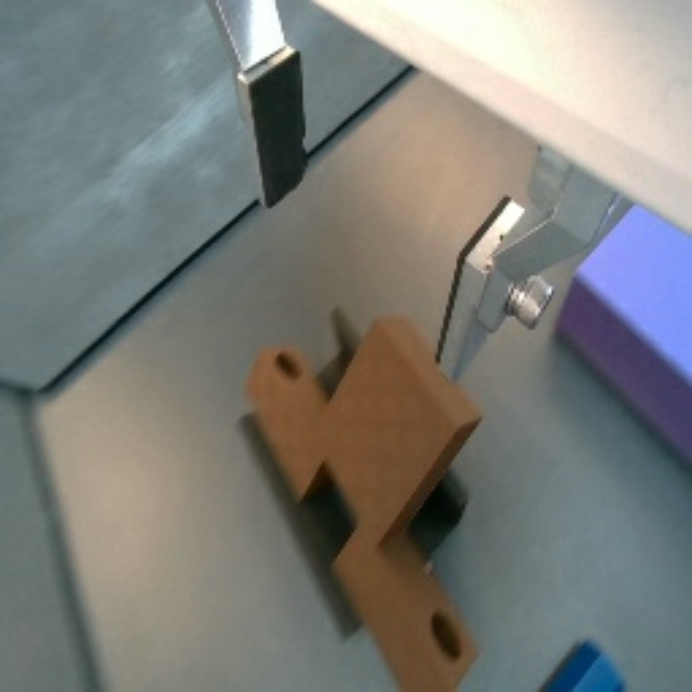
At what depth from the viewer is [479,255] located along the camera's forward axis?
0.356ft

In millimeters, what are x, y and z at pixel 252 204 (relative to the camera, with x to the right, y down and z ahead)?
(-79, -98, 389)

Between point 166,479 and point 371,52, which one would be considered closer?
point 166,479

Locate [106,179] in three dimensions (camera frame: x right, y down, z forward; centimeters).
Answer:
(-19.2, -10.3, 34.7)

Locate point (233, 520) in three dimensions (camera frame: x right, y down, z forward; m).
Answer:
(-0.072, 0.091, 0.290)

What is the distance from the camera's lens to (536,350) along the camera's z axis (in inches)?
11.59

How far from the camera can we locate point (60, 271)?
0.344m

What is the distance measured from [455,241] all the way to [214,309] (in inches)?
7.97

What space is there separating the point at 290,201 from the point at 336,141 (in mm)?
64

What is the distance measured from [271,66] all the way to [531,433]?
0.761 ft

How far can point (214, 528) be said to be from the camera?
290 millimetres

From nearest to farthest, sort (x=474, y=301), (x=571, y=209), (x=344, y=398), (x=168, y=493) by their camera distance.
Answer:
1. (x=571, y=209)
2. (x=474, y=301)
3. (x=344, y=398)
4. (x=168, y=493)

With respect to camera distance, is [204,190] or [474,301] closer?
[474,301]

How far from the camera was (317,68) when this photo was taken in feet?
1.257

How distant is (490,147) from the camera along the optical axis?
14.30 inches

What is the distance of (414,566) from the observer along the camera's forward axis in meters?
0.230

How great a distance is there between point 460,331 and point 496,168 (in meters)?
0.275

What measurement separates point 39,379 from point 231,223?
18.8cm

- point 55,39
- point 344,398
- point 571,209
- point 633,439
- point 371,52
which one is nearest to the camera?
point 571,209

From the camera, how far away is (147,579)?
0.286 metres

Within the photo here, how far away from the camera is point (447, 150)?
370 millimetres

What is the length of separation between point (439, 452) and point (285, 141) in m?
0.122
